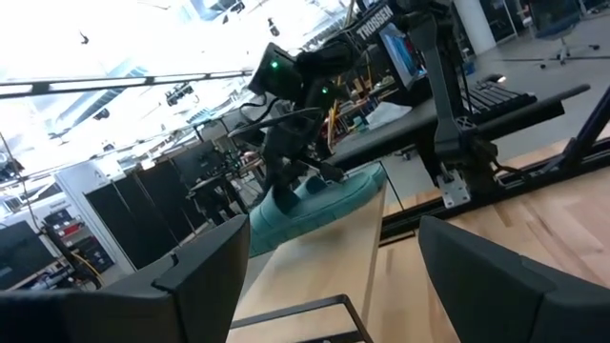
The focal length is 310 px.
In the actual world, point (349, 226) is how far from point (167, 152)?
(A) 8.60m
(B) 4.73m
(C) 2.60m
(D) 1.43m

(B) 4.73m

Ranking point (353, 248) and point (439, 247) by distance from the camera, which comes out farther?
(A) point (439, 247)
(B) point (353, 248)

(B) point (353, 248)

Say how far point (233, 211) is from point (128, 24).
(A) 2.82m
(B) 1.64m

(A) 2.82m

